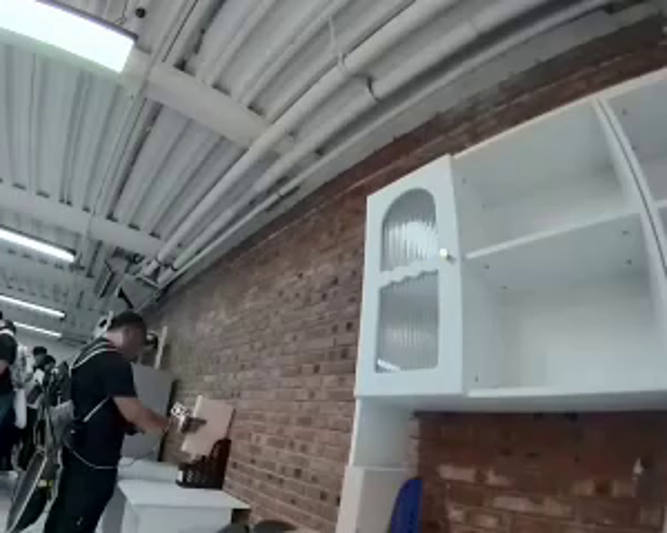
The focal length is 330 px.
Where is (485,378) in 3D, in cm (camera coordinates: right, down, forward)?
(37.1, 24.9, 76.1)

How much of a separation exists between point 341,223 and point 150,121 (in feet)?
4.847

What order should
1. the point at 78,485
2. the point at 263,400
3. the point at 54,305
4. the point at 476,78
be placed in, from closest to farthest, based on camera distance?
1. the point at 78,485
2. the point at 476,78
3. the point at 263,400
4. the point at 54,305

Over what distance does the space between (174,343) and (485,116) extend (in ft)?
9.710

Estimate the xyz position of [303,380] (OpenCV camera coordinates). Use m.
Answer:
(-0.128, 0.525, 1.485)

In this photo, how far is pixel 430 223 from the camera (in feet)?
3.051

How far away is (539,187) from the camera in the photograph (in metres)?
0.988

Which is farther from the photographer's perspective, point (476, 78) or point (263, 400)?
point (263, 400)

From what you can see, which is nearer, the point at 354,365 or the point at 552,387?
the point at 552,387

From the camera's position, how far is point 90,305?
153.85 inches

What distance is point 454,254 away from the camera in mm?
827

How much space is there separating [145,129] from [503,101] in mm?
2097

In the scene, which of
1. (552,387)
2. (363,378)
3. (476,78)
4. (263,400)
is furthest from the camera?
(263,400)

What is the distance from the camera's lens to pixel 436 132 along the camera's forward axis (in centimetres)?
154.4

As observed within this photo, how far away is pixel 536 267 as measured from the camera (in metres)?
0.796

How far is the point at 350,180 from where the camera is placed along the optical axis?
6.158 ft

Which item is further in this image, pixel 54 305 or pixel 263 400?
pixel 54 305

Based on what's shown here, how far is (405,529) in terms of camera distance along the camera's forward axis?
0.718 metres

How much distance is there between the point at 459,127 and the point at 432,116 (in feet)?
0.660

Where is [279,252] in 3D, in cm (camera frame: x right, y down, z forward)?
(-33.7, -9.7, 211.8)

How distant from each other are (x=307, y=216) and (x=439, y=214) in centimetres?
121.9

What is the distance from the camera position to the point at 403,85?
142.9cm

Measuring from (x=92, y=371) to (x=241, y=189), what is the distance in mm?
1566
